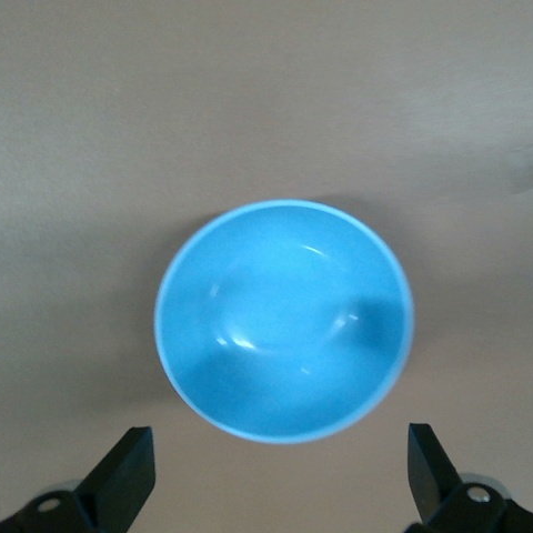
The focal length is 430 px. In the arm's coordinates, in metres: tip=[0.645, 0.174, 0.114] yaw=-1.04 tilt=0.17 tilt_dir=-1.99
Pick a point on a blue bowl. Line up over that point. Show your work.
Blue bowl: at (282, 324)
Spot straight below the gripper: (275, 332)
Error right in the picture: about 0.004 m
Error up in the picture: about 0.005 m
Picture right, in the arm's axes = (cos(yaw), sin(yaw)) = (cos(-1.04), sin(-1.04)) = (0.506, -0.862)
Picture up, in the arm's axes = (-sin(yaw), cos(yaw)) = (0.862, 0.506)
Move = error right * picture right + error up * picture up = 0.004 * (0.506, -0.862) + 0.005 * (0.862, 0.506) = (0.006, -0.001) m
Goal = tip + move = (0.645, 0.174) + (0.006, -0.001) = (0.651, 0.173) m
Distance to move = sqrt(0.006^2 + (-0.001)^2) = 0.006 m
Lined up already (within 0.02 m)? 0.006 < 0.02, so yes
